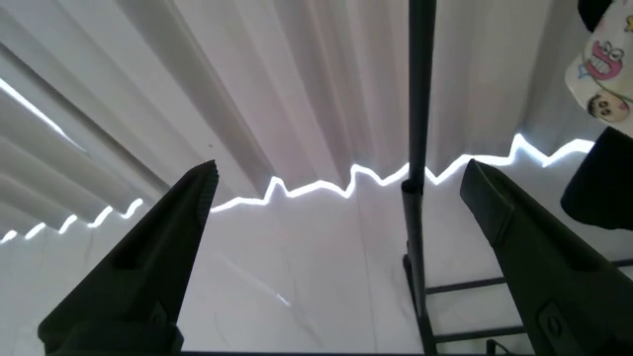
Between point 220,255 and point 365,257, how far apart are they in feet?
1.893

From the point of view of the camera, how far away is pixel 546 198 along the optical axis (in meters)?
1.098

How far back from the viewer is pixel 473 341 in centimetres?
94.1

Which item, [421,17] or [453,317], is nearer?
[421,17]

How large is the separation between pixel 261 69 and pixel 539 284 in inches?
33.38

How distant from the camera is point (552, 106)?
953 millimetres

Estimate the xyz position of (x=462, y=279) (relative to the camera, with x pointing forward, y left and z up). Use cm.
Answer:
(104.4, -48.5, -32.3)

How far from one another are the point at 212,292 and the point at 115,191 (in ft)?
2.043

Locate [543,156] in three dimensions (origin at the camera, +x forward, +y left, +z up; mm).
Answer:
(1126, -814, 84)

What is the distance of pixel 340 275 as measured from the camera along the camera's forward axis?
3.735 feet

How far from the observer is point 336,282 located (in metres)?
1.129

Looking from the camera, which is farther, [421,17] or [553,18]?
[553,18]

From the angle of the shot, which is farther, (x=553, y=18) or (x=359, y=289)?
(x=359, y=289)

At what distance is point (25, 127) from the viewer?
1018 mm

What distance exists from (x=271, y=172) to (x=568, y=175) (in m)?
1.072

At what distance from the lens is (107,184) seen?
1.329 meters

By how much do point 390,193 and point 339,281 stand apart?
1.263ft

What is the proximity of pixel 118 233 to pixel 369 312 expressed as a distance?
1151 millimetres

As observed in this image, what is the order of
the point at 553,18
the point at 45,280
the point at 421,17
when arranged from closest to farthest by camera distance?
the point at 421,17, the point at 553,18, the point at 45,280

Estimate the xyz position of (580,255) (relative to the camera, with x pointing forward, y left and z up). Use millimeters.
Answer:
(142, -119, -34)

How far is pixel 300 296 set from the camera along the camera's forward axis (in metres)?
1.133

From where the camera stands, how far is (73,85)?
0.889 meters

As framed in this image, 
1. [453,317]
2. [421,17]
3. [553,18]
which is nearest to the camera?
[421,17]
